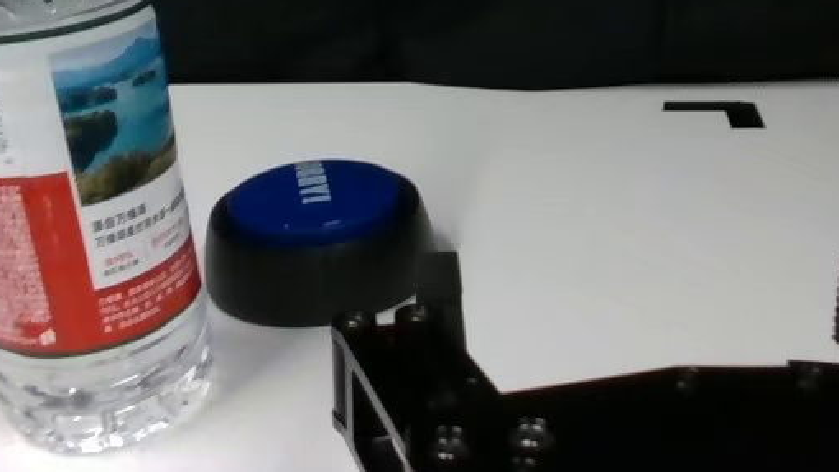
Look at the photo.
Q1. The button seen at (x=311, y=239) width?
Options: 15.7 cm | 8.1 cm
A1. 8.1 cm

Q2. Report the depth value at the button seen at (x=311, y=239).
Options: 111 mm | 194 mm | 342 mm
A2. 342 mm

